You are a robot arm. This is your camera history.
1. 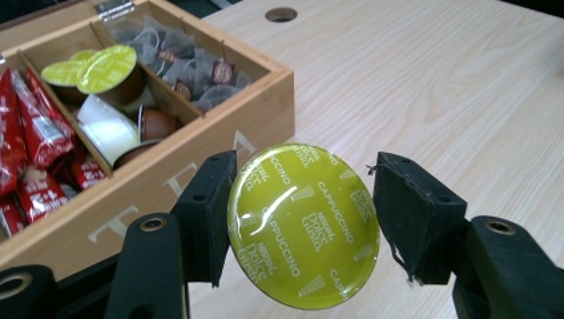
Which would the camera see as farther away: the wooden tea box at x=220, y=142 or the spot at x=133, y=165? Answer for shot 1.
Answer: wooden tea box at x=220, y=142
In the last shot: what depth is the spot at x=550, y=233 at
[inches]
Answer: 8.5
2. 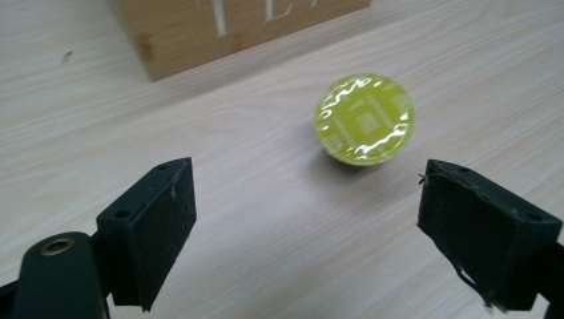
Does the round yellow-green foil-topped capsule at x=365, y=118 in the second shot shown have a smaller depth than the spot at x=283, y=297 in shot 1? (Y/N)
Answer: N
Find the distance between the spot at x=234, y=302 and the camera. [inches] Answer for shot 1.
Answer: 7.8
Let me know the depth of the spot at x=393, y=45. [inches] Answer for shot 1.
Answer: 14.8
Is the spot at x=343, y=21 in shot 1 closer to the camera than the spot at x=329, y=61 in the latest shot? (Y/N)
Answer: N
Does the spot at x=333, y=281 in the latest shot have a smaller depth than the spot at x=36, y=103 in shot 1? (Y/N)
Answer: Y
